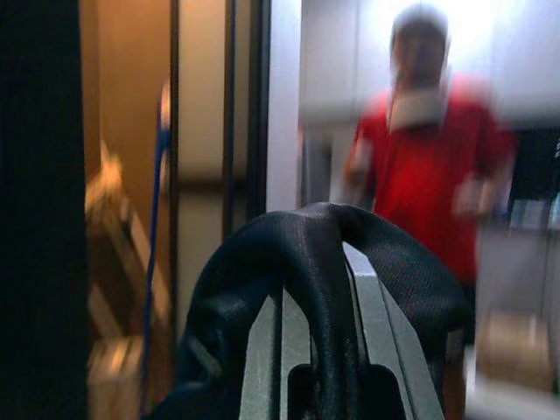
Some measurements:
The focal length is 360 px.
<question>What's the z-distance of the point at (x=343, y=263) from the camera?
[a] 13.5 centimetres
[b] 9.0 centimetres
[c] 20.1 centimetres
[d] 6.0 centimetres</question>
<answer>b</answer>
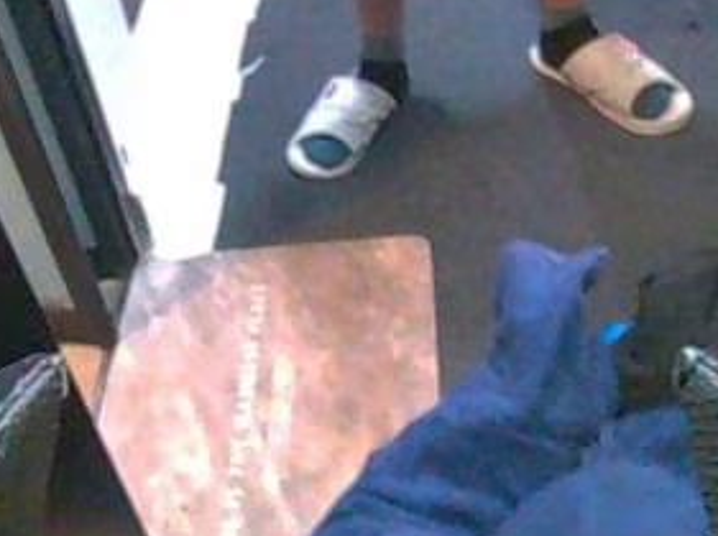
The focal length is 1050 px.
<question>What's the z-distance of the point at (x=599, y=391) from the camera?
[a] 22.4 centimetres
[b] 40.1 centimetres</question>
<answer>b</answer>
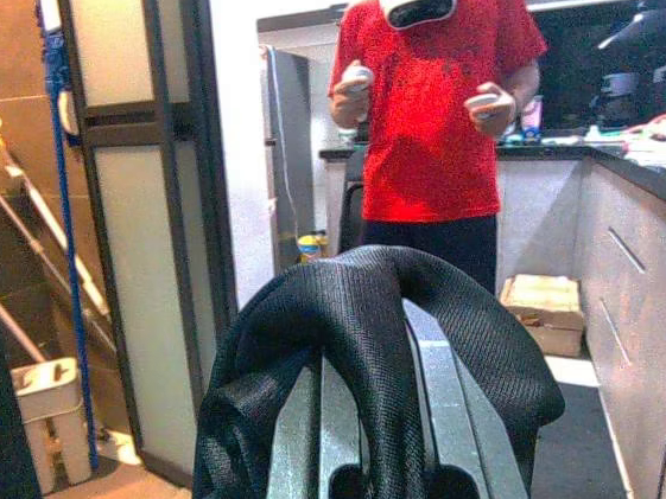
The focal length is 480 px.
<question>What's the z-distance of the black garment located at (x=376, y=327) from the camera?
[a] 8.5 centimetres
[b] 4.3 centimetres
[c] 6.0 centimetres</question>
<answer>a</answer>
